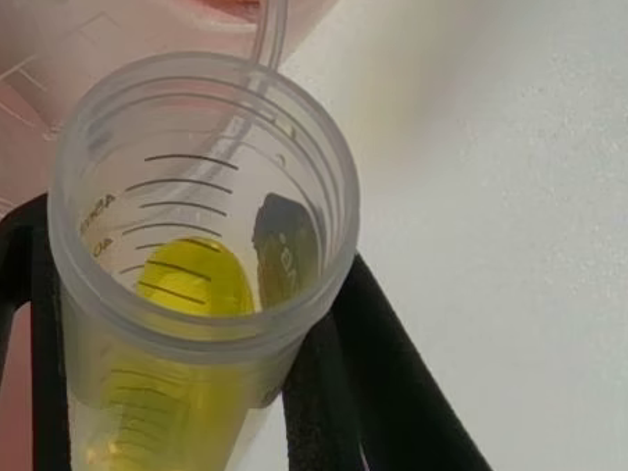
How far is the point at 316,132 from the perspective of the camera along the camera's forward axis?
0.11 meters

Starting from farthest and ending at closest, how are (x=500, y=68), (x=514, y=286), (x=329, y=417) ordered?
(x=514, y=286), (x=500, y=68), (x=329, y=417)

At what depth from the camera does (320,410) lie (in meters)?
0.09

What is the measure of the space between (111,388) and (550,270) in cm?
16.1

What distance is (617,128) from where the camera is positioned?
8.77 inches

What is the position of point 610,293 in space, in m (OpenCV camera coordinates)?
(0.070, 0.015, 0.244)

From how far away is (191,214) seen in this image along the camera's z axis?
0.13 meters

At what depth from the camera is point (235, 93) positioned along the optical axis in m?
0.11

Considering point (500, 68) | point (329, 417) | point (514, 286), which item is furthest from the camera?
point (514, 286)

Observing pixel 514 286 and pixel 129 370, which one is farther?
pixel 514 286

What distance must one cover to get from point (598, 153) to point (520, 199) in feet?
0.07

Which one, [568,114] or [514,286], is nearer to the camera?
[568,114]

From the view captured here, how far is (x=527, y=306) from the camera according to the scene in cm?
25.1

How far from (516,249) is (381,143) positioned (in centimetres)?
4.3

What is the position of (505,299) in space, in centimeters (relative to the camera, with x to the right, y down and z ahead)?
(4.7, 1.7, 25.2)

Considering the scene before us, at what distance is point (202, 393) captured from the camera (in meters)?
0.10

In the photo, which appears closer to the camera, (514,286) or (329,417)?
(329,417)

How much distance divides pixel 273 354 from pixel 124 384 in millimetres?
18

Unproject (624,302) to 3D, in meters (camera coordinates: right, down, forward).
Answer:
(0.073, 0.017, 0.244)

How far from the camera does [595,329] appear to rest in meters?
0.25

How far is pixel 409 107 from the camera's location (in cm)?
23.2

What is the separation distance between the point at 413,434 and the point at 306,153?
0.118 feet
